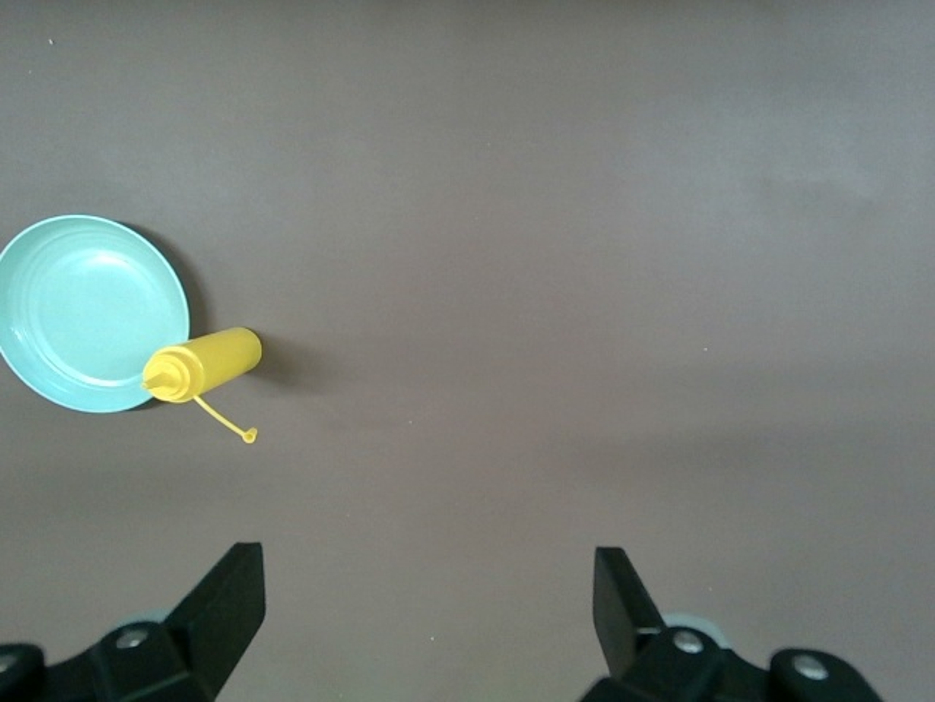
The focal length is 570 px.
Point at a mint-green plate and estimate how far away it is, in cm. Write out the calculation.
Position in the image: (92, 299)
Opposite edges: (94, 217), (94, 411)
Apparent size = 411 - 217 = 194 px
Actual size ~ 19.8 cm
Depth = focal length * actual size / apparent size = 570 * 19.8 / 194 = 58.2 cm
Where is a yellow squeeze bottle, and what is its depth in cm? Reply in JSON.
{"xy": [190, 369], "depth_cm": 44.8}
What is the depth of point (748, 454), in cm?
61.6
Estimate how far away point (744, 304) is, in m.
0.59
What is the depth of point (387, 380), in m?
0.60
